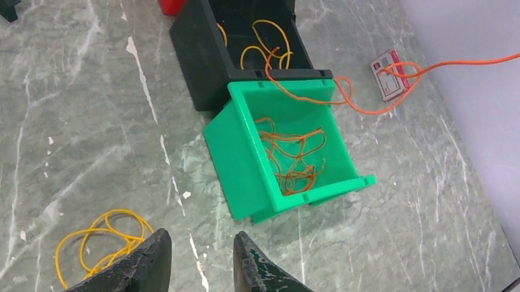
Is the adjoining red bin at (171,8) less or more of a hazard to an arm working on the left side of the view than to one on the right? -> More.
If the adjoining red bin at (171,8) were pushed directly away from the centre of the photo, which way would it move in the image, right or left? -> Left.
